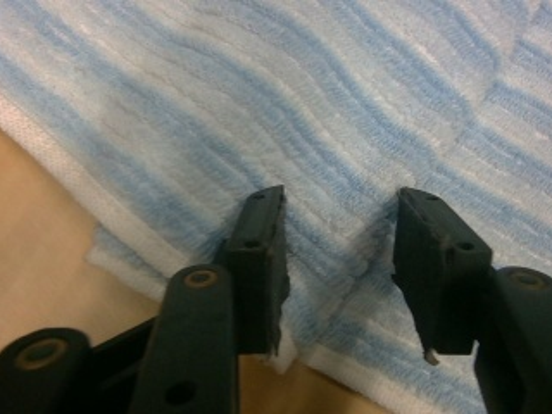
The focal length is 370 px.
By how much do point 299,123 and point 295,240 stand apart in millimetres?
34

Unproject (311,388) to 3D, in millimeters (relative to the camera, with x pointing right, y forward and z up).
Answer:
(10, 108, -53)

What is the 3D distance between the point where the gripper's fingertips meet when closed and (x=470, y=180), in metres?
0.043

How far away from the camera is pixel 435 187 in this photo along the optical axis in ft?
0.366

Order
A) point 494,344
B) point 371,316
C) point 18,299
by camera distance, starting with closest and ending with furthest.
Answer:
1. point 494,344
2. point 371,316
3. point 18,299

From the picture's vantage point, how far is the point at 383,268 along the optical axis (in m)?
0.108

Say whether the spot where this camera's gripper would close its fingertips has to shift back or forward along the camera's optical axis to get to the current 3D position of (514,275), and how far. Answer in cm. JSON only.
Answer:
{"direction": "back", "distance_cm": 4.3}

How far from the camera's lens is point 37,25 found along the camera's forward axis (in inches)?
4.78

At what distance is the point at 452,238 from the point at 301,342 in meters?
0.053

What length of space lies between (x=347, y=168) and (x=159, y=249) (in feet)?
0.189

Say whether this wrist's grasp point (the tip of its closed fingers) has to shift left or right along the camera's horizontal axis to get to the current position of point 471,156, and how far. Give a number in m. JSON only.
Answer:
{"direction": "right", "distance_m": 0.042}

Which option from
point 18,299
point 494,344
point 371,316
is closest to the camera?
point 494,344

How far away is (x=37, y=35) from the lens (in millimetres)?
120

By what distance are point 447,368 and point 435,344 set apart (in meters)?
0.034

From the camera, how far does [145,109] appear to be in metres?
0.114

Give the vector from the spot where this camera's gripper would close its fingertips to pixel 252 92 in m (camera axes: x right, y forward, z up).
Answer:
(-0.026, 0.000, 0.040)

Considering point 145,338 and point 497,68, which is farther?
point 497,68

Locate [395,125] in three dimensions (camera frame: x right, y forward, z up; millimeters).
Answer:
(37, 111, 25)

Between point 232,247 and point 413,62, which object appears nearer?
point 232,247

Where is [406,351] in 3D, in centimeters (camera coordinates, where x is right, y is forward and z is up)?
(3.7, 10.2, -4.1)

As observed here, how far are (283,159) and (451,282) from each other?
0.187 ft

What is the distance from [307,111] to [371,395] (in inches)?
3.32

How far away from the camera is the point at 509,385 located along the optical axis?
0.199 feet

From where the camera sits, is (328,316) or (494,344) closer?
(494,344)

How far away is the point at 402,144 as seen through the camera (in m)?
0.110

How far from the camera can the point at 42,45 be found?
0.393 feet

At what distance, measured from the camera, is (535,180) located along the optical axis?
111 mm
